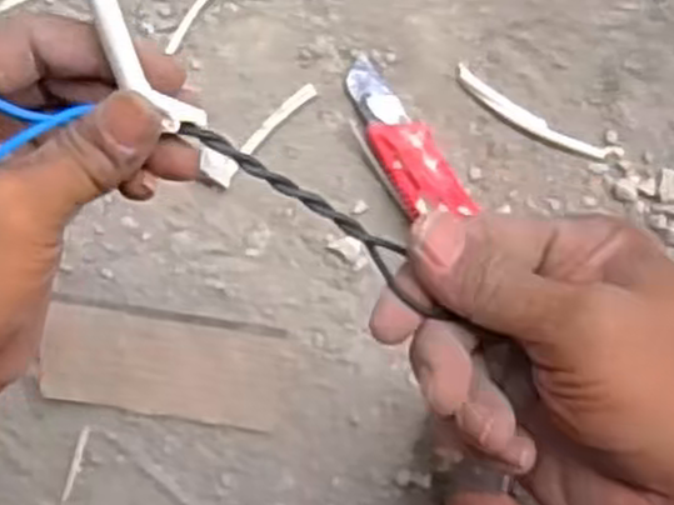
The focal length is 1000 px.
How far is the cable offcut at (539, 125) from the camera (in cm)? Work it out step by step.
Edges: (457, 76), (609, 162)
True span ~ 9.4 cm
Span in the image = sqrt((609 - 457)**2 + (162 - 76)**2) = 175 px
Depth = focal length * true span / span in the image = 1000 * 9.4 / 175 = 53.7 cm
